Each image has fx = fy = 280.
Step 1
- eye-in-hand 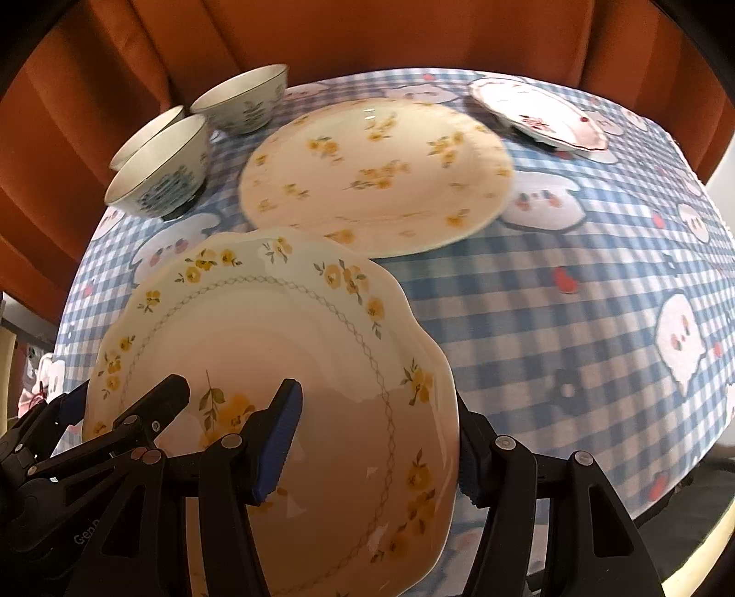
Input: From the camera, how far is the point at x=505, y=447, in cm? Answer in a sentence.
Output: It's roughly 7.0 centimeters from the lens.
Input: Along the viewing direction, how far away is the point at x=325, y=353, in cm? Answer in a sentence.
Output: That's 13.3 centimeters.
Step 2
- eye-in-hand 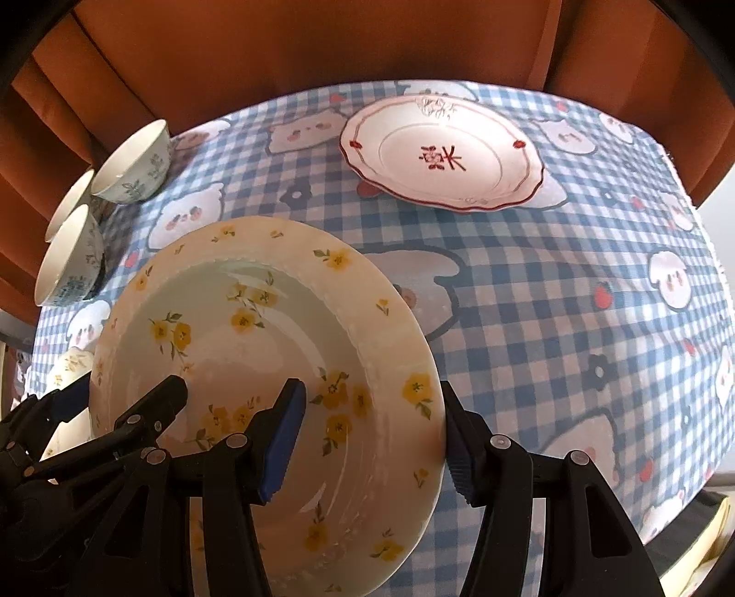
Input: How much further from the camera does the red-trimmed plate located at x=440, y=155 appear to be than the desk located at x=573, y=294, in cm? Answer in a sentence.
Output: It's 4.9 centimeters deeper.
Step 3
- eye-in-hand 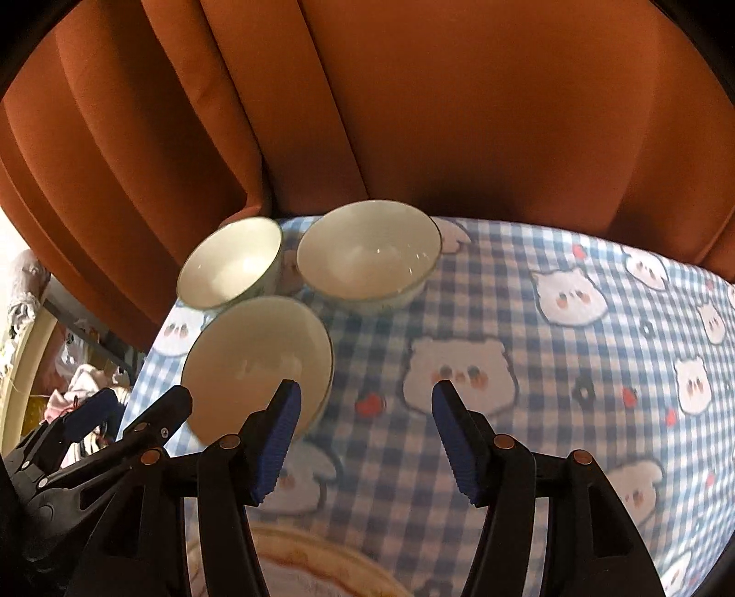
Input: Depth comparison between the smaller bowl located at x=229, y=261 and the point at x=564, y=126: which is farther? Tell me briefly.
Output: Looks like the smaller bowl located at x=229, y=261.
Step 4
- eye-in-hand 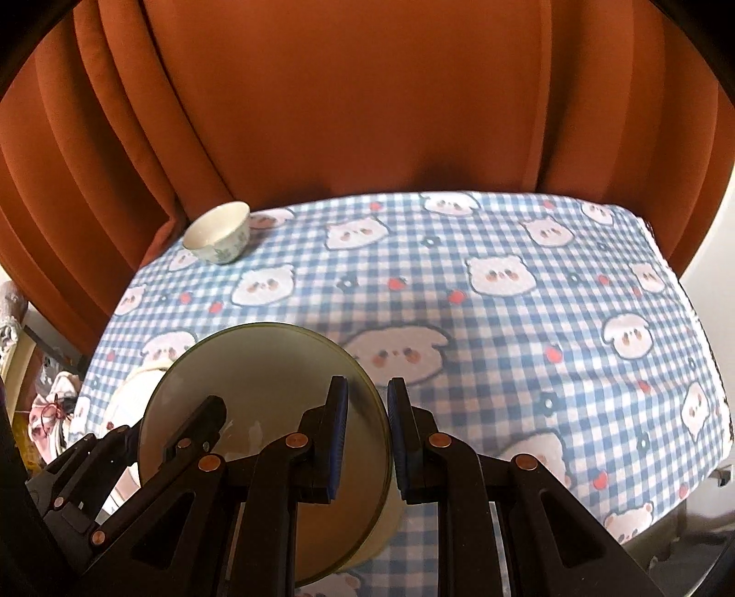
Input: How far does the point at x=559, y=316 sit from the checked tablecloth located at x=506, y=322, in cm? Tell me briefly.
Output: About 8.3 centimeters.
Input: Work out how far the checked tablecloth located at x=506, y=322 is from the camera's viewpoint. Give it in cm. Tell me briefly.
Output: Approximately 31.4 centimeters.
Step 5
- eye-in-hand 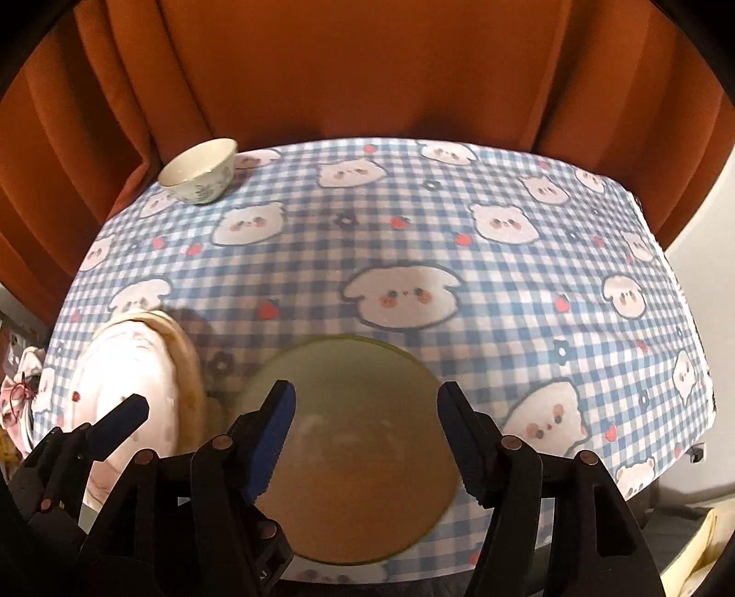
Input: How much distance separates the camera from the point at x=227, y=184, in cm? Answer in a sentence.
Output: It's 34.4 centimeters away.
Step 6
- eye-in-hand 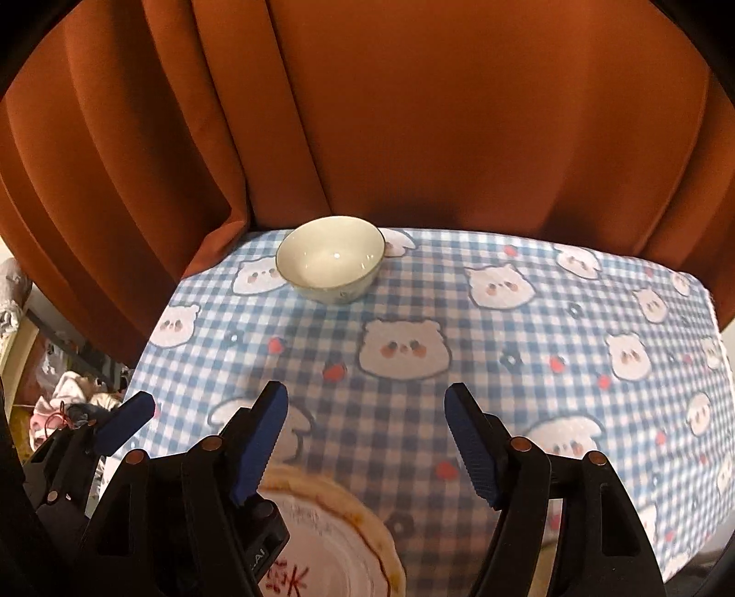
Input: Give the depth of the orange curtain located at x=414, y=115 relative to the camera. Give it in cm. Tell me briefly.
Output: Close to 27.7 centimeters.
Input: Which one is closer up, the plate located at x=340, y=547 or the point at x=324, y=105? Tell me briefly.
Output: The plate located at x=340, y=547, I think.
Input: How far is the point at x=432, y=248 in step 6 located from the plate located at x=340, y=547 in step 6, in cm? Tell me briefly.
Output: Around 38.9 centimeters, point to point.
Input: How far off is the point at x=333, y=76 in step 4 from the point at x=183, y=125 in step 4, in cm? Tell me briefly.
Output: approx 27.1 centimeters
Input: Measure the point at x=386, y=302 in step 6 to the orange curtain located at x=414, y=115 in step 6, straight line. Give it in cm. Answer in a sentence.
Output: The distance is about 24.0 centimeters.
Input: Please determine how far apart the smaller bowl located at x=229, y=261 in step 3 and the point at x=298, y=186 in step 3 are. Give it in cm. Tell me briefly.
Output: About 12.9 centimeters.
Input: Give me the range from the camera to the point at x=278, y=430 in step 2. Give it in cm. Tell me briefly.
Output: Somewhere near 8.3 centimeters.
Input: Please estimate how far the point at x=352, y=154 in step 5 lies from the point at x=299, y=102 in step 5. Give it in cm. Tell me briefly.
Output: Straight line: 13.3 centimeters.
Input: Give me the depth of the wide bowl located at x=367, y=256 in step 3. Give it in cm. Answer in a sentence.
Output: The depth is 28.0 centimeters.
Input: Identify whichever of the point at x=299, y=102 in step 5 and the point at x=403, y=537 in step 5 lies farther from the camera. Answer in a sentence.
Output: The point at x=299, y=102 in step 5 is the farther one.
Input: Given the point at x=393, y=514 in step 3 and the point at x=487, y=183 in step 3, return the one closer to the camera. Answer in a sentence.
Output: The point at x=393, y=514 in step 3 is nearer the lens.
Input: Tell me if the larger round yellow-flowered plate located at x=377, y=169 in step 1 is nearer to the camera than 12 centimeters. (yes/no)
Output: no
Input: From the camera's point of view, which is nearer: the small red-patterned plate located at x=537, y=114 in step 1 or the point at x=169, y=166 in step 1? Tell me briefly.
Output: Going with the point at x=169, y=166 in step 1.
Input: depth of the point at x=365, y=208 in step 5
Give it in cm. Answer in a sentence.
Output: It's 34.3 centimeters away.
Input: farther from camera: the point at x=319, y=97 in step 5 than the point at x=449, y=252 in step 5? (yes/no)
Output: yes
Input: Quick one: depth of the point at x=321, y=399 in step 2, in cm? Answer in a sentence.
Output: The point at x=321, y=399 in step 2 sits about 12.5 centimeters away.
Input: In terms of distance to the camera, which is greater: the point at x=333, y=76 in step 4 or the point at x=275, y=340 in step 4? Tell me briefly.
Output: The point at x=333, y=76 in step 4.
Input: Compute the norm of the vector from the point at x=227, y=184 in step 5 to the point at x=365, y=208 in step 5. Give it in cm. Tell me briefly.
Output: approx 20.8 centimeters
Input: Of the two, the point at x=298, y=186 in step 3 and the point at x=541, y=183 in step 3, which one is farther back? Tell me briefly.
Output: the point at x=298, y=186 in step 3
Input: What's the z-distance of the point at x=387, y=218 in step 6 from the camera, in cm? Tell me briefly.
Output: 43.1 centimeters from the camera.
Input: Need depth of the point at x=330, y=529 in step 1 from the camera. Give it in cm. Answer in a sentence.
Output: It's 10.3 centimeters away.
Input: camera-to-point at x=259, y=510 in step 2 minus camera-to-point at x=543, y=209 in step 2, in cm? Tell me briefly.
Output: Roughly -9.4 centimeters.
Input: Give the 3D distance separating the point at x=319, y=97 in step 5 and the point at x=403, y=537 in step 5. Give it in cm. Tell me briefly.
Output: 54.3 centimeters
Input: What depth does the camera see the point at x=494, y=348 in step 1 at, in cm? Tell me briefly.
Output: Depth: 15.0 centimeters.
